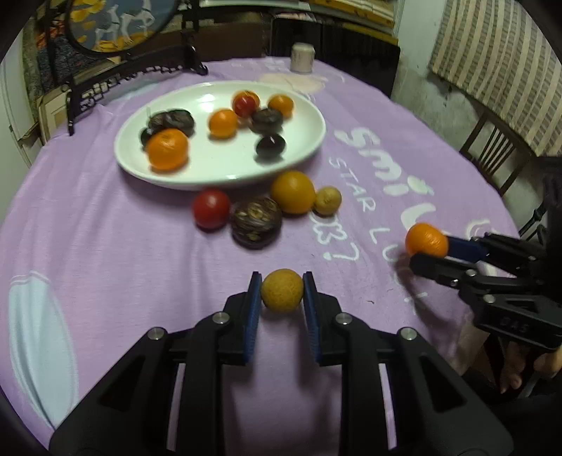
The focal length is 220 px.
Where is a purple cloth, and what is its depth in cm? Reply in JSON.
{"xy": [106, 257], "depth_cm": 13.4}
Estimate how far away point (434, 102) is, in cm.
105.3
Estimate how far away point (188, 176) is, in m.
0.19
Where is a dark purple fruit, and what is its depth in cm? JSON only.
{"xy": [270, 146], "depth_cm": 19.7}
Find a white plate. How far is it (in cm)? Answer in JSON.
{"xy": [229, 162], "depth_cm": 21.0}
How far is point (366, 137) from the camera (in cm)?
29.0
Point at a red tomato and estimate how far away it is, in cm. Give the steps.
Position in the image: (211, 205)
Edge pixels: (211, 189), (211, 229)
Size in the image = 229 - 189 = 40 px
Actual size: about 3.0 cm
Distance from the camera = focal length * actual size / size in the image = 220 * 3.0 / 40 = 16.5 cm
